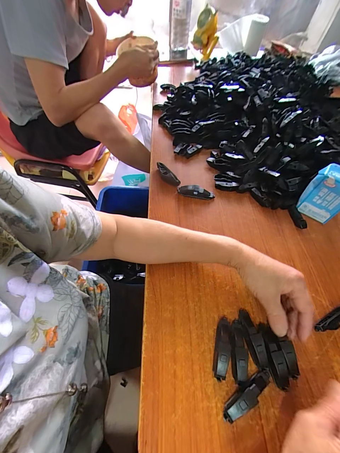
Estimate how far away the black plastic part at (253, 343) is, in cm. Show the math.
Opposite edges: (243, 309), (265, 369)
Actual size ≈ 9.5 cm
Size in pixels = √((265 - 243)² + (369 - 309)²) = 64 px
Focal length ≈ 210 px
Distance from the camera = focal length · actual size / size in pixels = 210 · 9.5 / 64 = 31.2 cm
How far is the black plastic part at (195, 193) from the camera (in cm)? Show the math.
Opposite edges: (177, 188), (214, 196)
Actual size ≈ 8.3 cm
Size in pixels = √((214 - 177)² + (196 - 188)²) = 38 px
Distance from the camera = focal length · actual size / size in pixels = 210 · 8.3 / 38 = 45.9 cm
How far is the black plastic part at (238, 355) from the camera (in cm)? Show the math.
Opposite edges: (237, 319), (237, 384)
Actual size ≈ 9.3 cm
Size in pixels = 384 - 319 = 65 px
Distance from the camera = focal length · actual size / size in pixels = 210 · 9.3 / 65 = 30.0 cm
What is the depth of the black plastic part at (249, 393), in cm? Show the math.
Opposite edges: (266, 370), (228, 422)
Actual size ≈ 8.5 cm
Size in pixels = √((266 - 228)² + (422 - 370)²) = 64 px
Distance from the camera = focal length · actual size / size in pixels = 210 · 8.5 / 64 = 27.9 cm
